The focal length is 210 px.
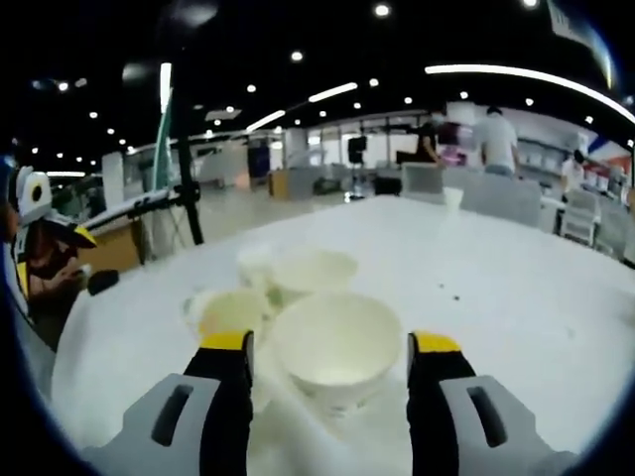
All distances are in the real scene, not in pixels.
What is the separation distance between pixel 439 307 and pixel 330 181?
505.2 centimetres

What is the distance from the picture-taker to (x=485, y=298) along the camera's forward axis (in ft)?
0.755

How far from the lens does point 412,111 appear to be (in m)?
4.400

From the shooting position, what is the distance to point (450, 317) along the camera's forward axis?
21.2 cm

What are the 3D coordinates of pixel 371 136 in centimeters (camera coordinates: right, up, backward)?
(112.3, 270.5, -485.7)

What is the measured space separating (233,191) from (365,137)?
11.772 feet

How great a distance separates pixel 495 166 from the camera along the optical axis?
142.9 cm

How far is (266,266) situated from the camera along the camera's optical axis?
192mm

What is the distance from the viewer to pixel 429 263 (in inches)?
13.53

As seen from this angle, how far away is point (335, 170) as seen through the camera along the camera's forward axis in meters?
4.991

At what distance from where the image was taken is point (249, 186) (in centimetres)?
516.4

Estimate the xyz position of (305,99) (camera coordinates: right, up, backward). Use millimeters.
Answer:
(-553, 3453, -4264)

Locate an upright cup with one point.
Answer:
(337,347)

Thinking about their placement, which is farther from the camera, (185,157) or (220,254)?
(185,157)

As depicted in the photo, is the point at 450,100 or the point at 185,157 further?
the point at 450,100

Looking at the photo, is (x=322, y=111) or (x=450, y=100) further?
(x=322, y=111)

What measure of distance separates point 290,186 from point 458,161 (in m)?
3.783

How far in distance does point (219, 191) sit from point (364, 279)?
216.56 inches
